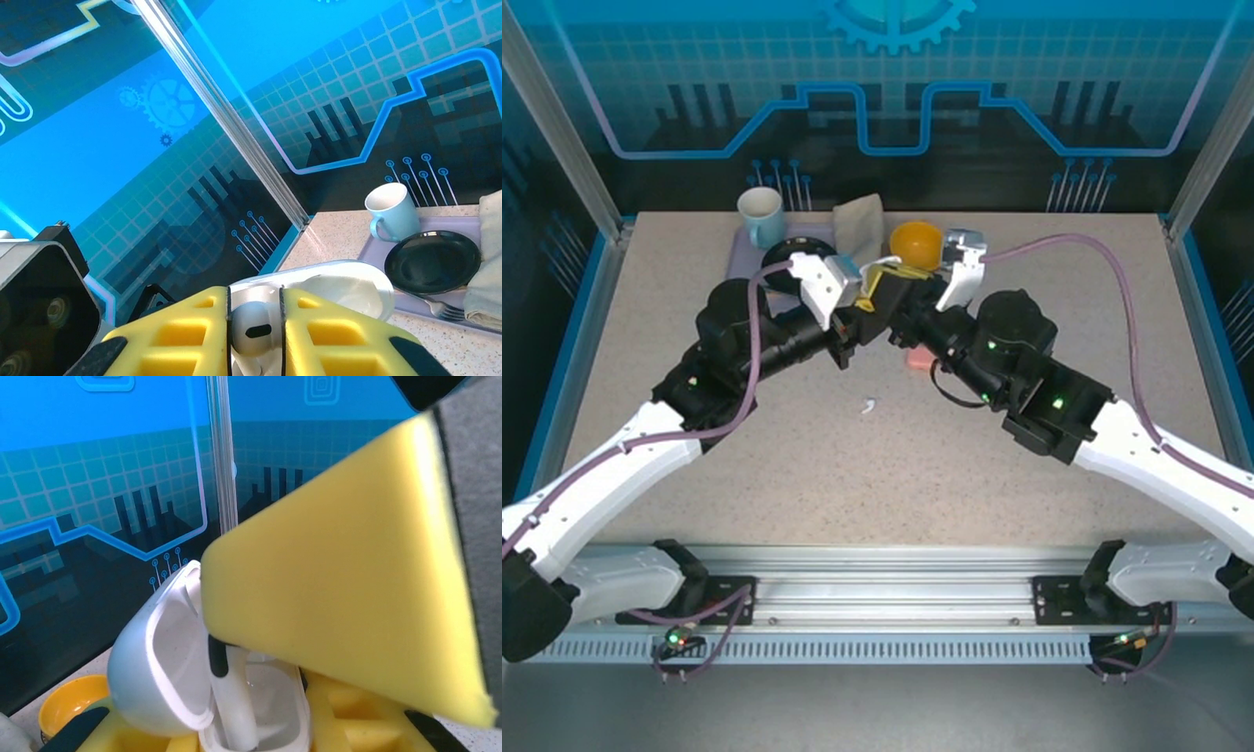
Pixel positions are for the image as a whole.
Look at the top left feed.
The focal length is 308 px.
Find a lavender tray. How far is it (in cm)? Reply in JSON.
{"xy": [376, 252], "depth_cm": 63.8}
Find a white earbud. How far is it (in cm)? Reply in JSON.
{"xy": [253, 328], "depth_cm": 8.4}
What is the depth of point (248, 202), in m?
0.861
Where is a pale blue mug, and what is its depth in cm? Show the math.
Pixel: (389, 210)
Opposite edges: (377, 187), (402, 238)
Span in the image = √((402 - 377)² + (238 - 187)²) = 57 px
Physical span ≈ 11.3 cm
Depth = focal length · physical span / span in the image = 308 · 11.3 / 57 = 61.1 cm
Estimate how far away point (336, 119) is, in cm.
65.7
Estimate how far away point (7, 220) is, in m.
0.533
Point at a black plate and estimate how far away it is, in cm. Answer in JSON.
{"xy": [436, 262], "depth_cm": 52.5}
